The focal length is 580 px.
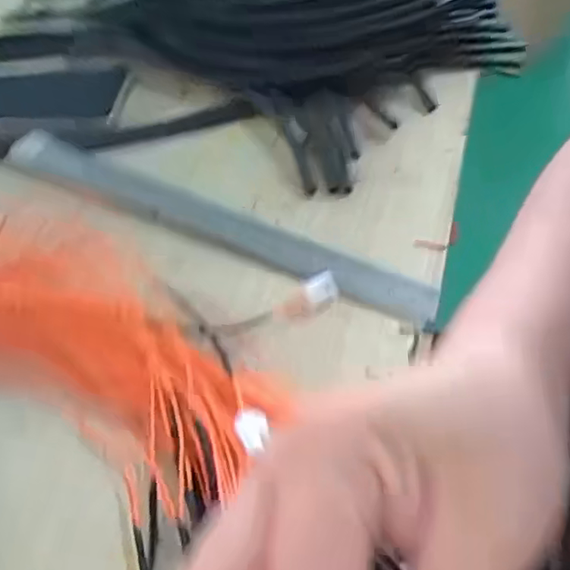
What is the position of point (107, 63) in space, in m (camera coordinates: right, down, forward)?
(-0.147, -0.184, 0.484)

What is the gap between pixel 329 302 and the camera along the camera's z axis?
31.9cm

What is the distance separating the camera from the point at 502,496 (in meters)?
0.135

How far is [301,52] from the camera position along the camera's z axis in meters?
0.419

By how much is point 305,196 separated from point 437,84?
5.46 inches

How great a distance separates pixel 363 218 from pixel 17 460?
0.770 feet

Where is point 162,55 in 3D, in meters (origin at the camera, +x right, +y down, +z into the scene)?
(-0.097, -0.181, 0.460)

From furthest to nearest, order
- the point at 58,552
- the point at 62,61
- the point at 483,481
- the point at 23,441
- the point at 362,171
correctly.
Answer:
the point at 62,61 → the point at 362,171 → the point at 23,441 → the point at 58,552 → the point at 483,481

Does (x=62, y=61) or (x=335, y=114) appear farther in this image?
(x=62, y=61)

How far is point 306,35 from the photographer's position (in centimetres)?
42.0

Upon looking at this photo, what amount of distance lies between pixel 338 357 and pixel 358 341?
0.57 inches

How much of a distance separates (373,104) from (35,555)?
0.339m

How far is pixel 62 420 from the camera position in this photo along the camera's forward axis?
0.972 feet

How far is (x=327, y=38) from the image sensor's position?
0.415 meters

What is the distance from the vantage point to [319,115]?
0.411 m

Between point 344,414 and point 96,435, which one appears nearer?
point 344,414

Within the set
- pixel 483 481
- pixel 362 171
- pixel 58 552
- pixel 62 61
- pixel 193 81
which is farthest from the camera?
pixel 62 61

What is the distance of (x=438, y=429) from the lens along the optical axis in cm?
13.7

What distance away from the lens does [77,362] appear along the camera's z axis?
301 millimetres

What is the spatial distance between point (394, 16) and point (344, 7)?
0.036 m

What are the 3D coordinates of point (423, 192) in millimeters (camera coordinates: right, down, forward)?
(87, -58, 367)

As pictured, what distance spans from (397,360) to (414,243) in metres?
0.081

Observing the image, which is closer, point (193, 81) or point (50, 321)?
point (50, 321)
